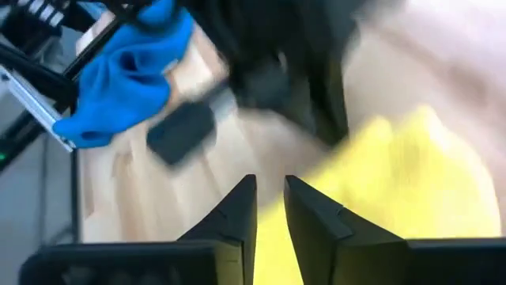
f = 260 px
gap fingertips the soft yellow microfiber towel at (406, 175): 7.6 cm
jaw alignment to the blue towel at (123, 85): left 18.1 cm, then up 0.6 cm
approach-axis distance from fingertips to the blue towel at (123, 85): 24.7 cm
